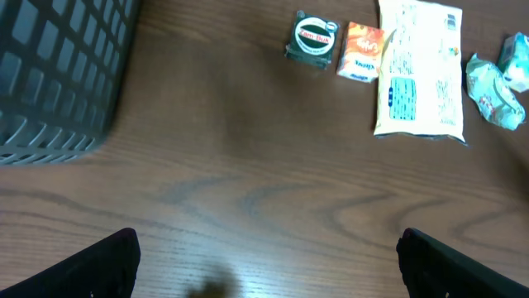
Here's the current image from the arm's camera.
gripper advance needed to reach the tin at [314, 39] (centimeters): 32
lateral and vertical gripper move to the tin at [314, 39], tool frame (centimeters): right 7 and up 5
